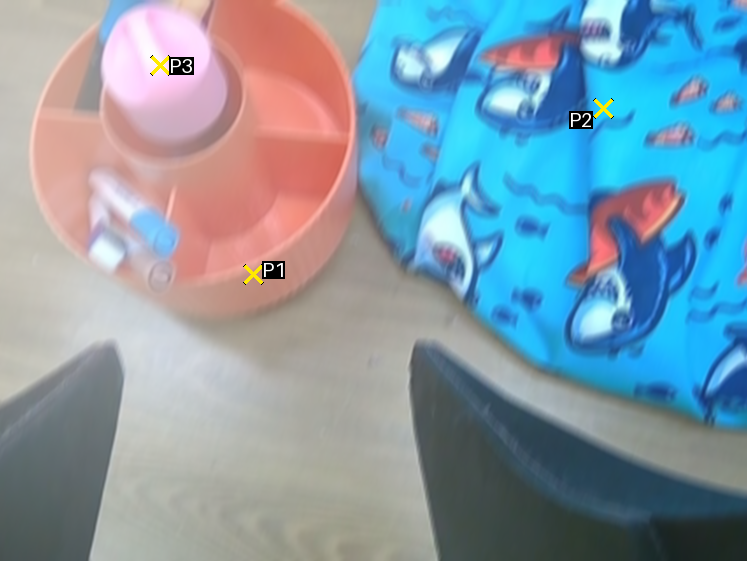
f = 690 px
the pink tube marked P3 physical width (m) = 0.041
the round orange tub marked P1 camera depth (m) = 0.294
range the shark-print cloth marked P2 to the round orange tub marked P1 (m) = 0.187
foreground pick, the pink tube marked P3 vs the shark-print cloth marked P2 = pink tube
